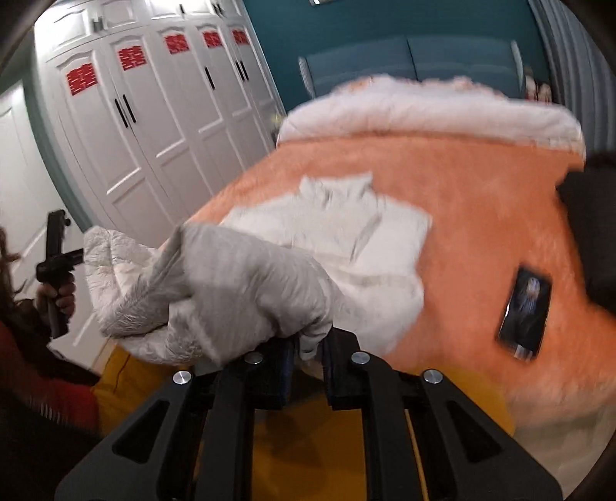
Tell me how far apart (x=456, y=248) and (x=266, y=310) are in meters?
0.410

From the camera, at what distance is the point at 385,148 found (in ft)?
2.799

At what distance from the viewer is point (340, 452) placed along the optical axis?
19.1cm

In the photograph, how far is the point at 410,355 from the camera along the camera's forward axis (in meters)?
0.265

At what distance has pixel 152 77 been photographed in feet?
3.271

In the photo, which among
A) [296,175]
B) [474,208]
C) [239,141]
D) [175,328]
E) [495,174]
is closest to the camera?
[175,328]

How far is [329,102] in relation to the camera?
1126 millimetres

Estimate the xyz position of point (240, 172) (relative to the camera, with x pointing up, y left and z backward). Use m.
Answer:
(0.647, 0.551, -1.862)

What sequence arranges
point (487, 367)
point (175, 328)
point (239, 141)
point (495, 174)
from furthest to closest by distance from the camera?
point (239, 141), point (495, 174), point (487, 367), point (175, 328)

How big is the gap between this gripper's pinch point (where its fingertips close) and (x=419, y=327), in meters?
0.235

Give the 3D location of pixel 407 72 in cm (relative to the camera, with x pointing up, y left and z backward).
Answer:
(140.1, -79.6, -135.9)

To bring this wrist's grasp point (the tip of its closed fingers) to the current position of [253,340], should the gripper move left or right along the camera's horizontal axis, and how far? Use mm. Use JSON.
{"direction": "left", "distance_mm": 20}

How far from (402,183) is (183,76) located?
168.2 centimetres

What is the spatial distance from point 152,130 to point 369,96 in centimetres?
130.4

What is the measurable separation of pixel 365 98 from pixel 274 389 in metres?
1.285

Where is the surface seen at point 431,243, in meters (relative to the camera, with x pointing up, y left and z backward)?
(0.013, -0.235, -0.404)

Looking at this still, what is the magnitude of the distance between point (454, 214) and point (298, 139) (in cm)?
110.2

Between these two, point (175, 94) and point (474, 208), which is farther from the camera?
point (175, 94)

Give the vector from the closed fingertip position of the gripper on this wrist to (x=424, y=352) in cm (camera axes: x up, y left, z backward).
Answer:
(-9.7, -15.2, -13.1)

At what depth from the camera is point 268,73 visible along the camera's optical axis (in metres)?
1.946

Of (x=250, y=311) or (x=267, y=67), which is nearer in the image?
(x=250, y=311)

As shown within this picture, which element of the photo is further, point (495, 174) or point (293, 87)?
point (293, 87)

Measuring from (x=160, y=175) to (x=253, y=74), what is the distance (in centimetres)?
140.0

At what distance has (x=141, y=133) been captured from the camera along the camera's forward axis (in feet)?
3.517

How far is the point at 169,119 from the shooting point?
1213 millimetres

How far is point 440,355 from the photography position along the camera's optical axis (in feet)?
0.816

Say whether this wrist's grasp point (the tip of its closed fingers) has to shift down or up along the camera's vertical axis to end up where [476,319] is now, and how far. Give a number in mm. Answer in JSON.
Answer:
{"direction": "down", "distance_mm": 61}
